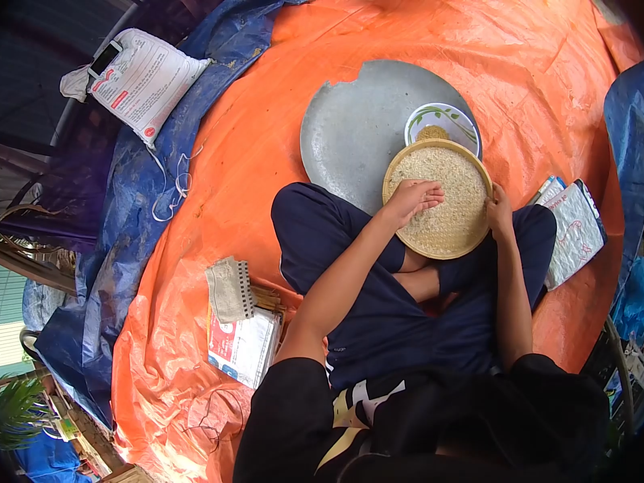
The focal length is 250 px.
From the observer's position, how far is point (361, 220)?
1.671 feet

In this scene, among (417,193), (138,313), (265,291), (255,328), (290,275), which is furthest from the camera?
(138,313)

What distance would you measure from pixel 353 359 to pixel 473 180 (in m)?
0.467

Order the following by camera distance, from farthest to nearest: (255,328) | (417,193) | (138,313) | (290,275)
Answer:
(138,313) → (255,328) → (290,275) → (417,193)

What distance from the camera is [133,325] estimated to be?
755mm

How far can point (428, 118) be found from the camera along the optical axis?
21.87 inches

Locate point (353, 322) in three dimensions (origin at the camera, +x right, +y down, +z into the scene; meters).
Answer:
(0.058, 0.148, 0.435)

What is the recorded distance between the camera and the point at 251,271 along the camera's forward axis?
66.8 cm

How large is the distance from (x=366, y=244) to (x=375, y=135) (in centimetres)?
36.7

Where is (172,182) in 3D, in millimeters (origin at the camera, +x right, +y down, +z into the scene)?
(-569, -221, 802)

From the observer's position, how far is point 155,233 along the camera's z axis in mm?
759

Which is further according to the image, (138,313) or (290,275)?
(138,313)

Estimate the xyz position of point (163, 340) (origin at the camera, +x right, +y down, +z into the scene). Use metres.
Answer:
(-0.633, 0.407, 0.791)

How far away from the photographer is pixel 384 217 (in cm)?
41.6

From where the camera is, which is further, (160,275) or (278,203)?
(160,275)

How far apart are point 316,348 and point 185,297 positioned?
0.624 meters

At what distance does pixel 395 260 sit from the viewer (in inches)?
20.14

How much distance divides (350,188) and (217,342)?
1.979 ft

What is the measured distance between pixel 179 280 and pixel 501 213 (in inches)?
36.58

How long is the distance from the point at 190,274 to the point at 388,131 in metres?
0.759

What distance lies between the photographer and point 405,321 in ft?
1.396

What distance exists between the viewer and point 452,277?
19.18 inches
